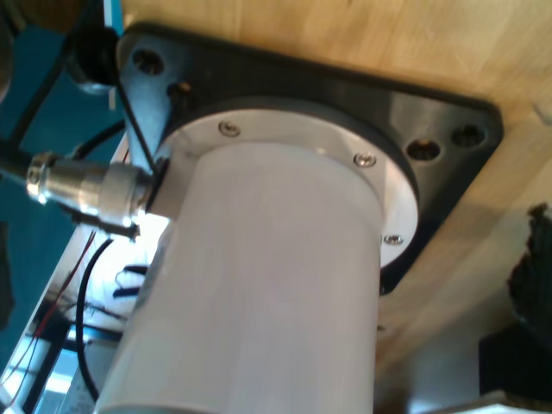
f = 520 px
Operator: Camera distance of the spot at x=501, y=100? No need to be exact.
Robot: 193 mm.
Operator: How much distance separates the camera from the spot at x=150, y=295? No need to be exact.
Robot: 173 mm.
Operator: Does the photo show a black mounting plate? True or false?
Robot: True.
